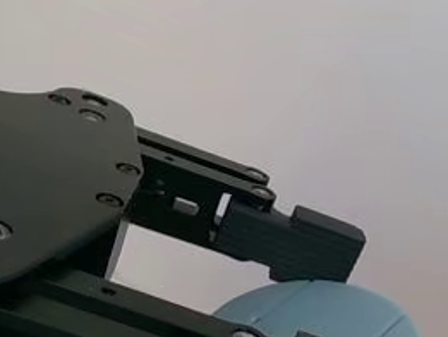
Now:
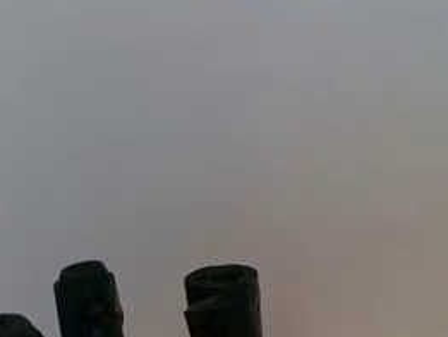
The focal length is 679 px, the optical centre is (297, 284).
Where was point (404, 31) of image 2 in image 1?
out of view
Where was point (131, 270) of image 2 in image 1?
hidden
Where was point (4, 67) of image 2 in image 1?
[316, 48]
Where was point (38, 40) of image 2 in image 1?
[370, 30]
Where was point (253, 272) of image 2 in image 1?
out of view
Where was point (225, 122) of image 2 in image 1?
out of view
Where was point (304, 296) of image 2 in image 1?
out of view
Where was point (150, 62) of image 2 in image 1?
out of view
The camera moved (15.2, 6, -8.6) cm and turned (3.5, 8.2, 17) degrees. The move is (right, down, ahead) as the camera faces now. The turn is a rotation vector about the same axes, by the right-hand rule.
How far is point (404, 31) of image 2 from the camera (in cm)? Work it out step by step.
Same point in image 1: out of view, so can't triangulate
Depth: about 48.3 cm
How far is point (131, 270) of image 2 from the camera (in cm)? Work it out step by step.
Same point in image 1: hidden, so can't triangulate
Depth: about 63.4 cm
